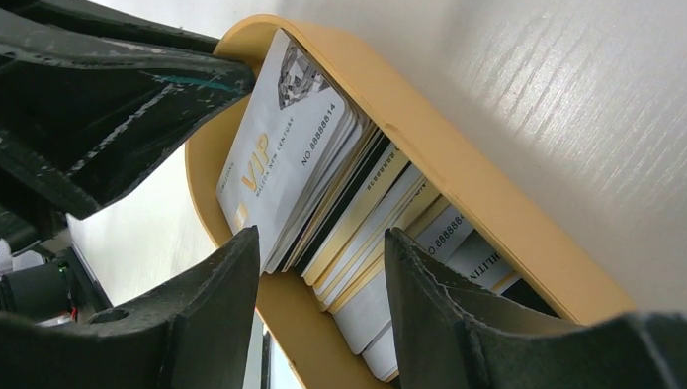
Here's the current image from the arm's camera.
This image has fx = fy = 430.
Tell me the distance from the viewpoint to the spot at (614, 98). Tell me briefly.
Approximately 0.121m.
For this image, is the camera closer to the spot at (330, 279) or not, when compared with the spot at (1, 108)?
nope
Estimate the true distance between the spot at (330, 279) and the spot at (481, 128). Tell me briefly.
Roughly 0.081m.
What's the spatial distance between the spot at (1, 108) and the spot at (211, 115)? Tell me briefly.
Best guess: 0.070m.
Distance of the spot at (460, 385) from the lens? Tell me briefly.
The depth is 0.067m.
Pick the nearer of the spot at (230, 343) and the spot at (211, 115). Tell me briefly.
Going with the spot at (230, 343).
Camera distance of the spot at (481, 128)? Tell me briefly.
Maybe 0.147m.
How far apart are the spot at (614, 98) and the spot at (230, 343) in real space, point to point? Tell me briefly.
Looks like 0.121m.
